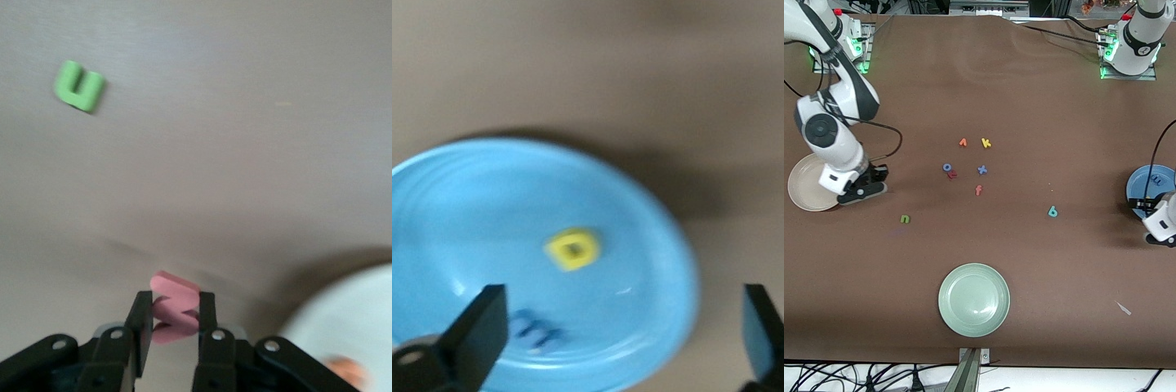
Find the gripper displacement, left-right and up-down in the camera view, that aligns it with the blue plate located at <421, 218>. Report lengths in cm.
12.1 cm to the left, then 0.9 cm up
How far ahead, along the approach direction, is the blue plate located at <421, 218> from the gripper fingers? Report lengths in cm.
7.4 cm
